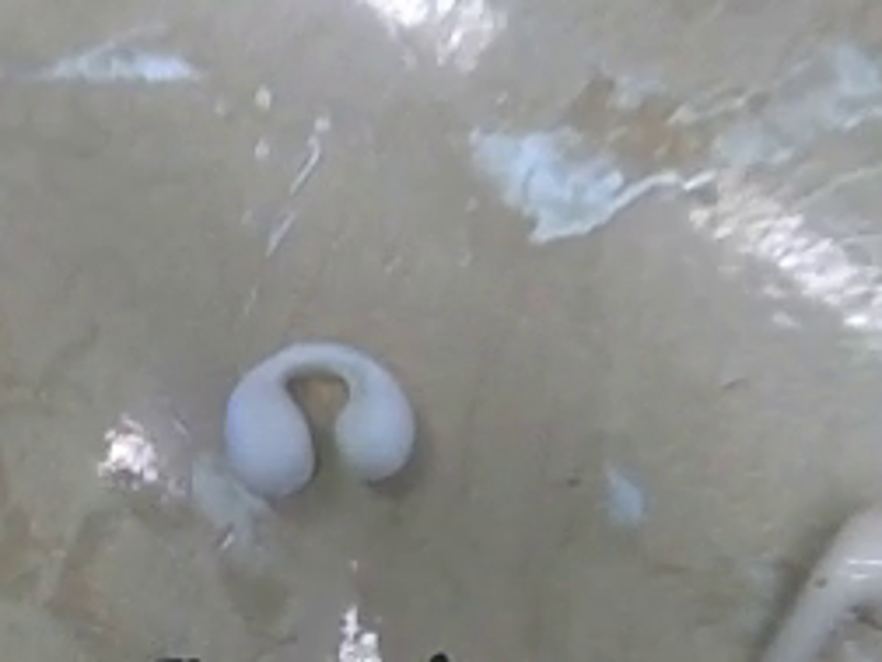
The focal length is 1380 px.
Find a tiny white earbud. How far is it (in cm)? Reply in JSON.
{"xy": [271, 443], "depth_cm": 20.5}
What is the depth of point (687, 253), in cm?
19.8
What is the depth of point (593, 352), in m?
0.202
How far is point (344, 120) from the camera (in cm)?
20.7
